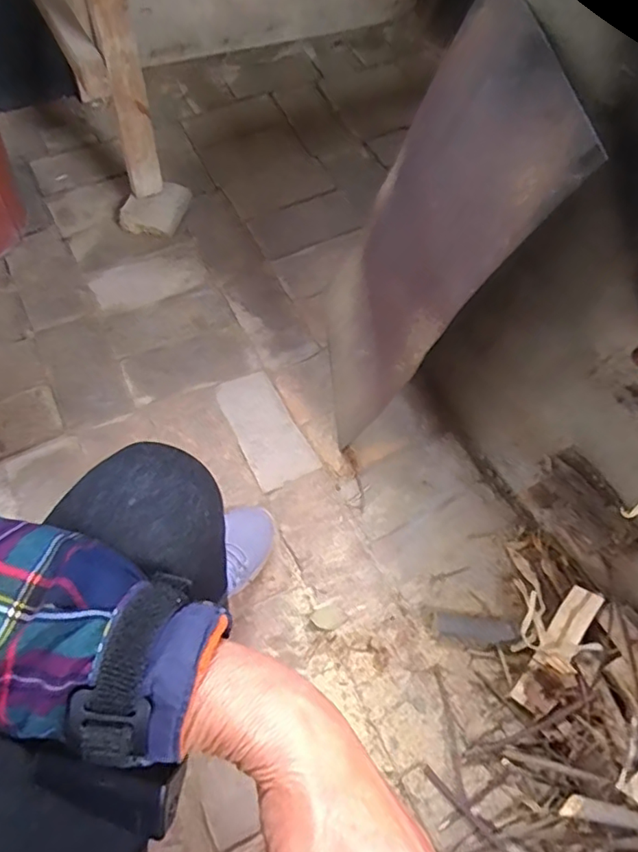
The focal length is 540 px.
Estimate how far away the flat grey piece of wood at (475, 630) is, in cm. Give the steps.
Edges: (431, 626), (520, 637)
Actual size ≈ 12.5 cm
Size in pixels = √((520 − 431)² + (637 − 626)²) = 90 px
Depth = focal length × actual size / size in pixels = 540 × 12.5 / 90 = 75.0 cm
